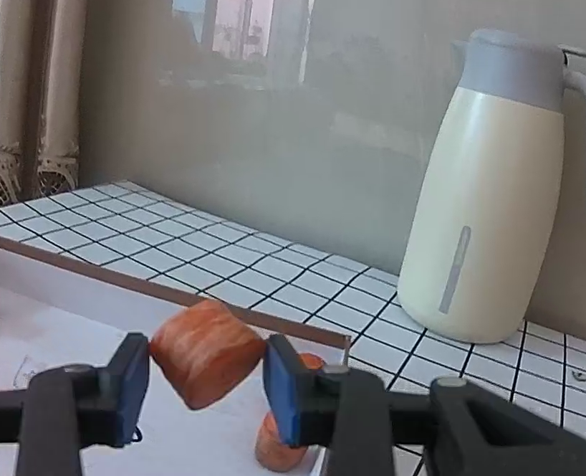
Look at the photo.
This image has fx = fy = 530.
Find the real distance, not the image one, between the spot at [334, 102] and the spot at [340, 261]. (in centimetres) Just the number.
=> 18.3
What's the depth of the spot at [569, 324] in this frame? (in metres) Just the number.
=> 0.533
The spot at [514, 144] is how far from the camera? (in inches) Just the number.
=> 16.6
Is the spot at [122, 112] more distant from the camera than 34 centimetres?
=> Yes
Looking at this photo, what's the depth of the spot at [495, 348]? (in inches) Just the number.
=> 18.5
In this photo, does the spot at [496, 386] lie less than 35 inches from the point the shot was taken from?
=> Yes
